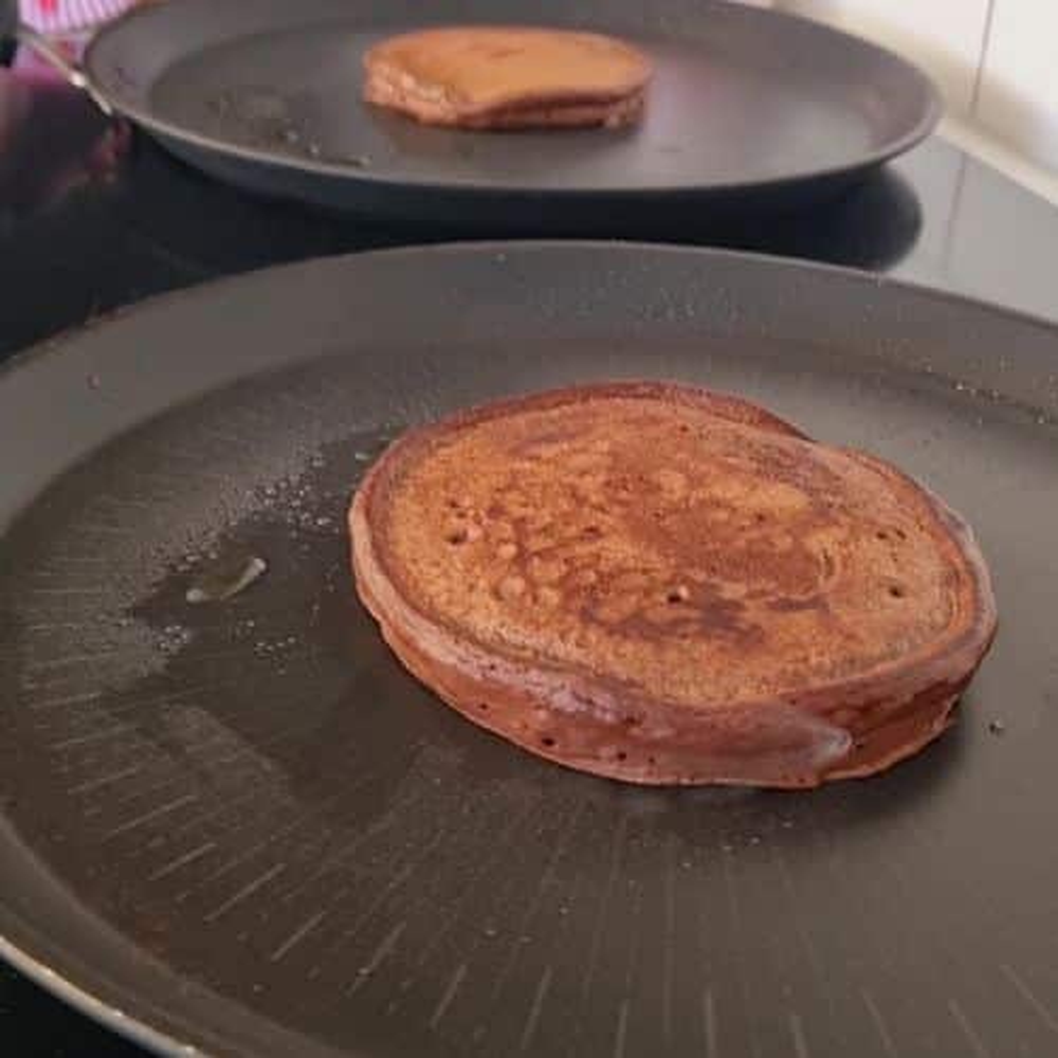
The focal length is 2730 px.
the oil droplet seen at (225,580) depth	0.513 meters
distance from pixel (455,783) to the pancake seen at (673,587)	0.057 meters
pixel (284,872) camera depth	0.443 meters
